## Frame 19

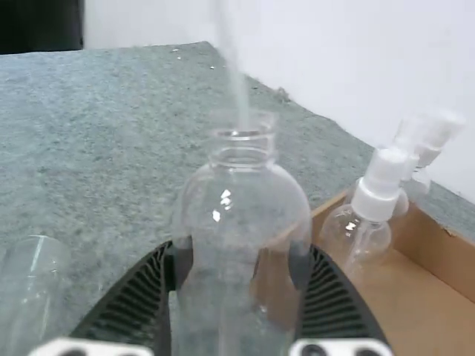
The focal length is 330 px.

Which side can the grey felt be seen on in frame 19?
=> Left.
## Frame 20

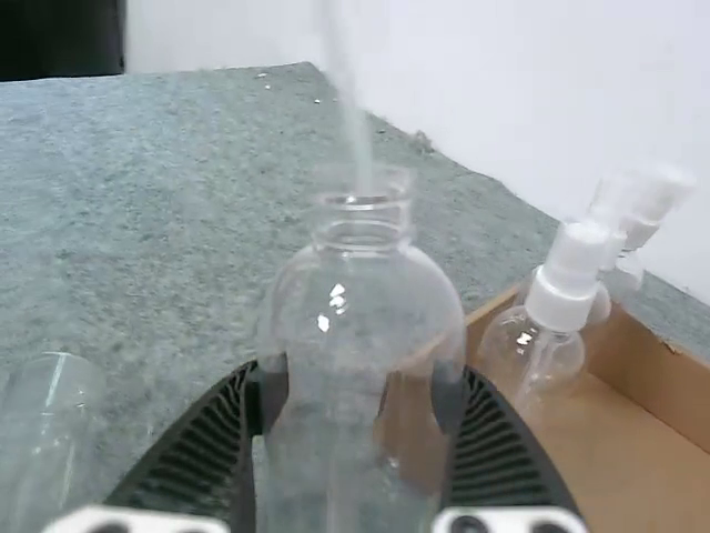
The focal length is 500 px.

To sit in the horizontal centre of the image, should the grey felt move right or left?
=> Right.
